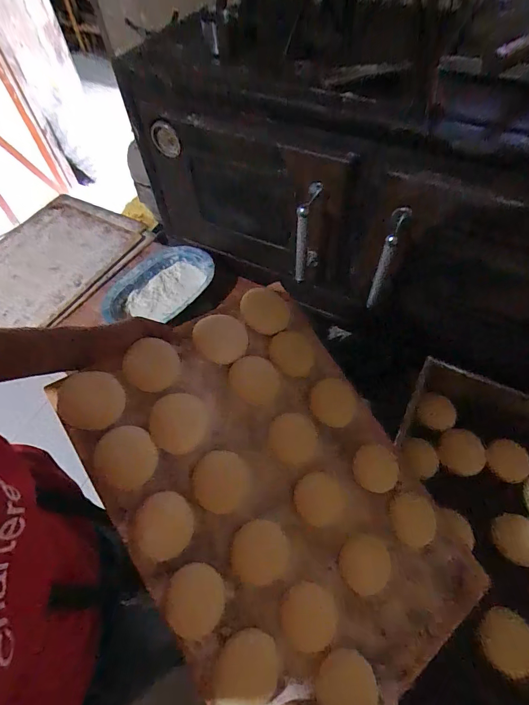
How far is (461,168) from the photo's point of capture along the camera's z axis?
646mm

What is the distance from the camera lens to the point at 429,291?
0.901m

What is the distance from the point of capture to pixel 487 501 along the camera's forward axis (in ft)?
2.234

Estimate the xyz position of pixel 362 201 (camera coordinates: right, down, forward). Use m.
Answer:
(0.212, -0.328, 0.803)

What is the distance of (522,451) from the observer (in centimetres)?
70.3

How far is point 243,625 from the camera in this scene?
476mm

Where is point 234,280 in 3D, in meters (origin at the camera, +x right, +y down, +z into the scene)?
(-0.094, -0.222, 1.140)

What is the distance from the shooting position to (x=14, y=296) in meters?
1.123

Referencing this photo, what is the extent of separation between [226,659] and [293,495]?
0.697 ft

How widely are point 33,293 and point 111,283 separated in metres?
0.240

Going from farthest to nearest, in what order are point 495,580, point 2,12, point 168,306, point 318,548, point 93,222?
point 2,12 > point 93,222 > point 168,306 > point 495,580 > point 318,548

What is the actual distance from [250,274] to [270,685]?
926 millimetres

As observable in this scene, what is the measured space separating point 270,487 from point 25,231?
1254 mm

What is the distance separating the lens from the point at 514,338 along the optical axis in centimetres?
88.2

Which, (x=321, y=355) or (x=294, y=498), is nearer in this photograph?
(x=294, y=498)

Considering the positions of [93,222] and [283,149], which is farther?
[93,222]

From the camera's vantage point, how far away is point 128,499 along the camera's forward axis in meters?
0.496

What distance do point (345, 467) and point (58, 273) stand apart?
1.083 metres

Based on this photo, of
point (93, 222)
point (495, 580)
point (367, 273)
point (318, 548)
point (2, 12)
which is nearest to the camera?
point (318, 548)

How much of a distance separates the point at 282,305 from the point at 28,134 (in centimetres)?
217.7

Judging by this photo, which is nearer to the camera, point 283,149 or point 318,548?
point 318,548

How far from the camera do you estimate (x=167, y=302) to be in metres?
1.119

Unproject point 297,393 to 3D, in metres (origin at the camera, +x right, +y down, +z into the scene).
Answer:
(0.055, 0.068, 0.611)
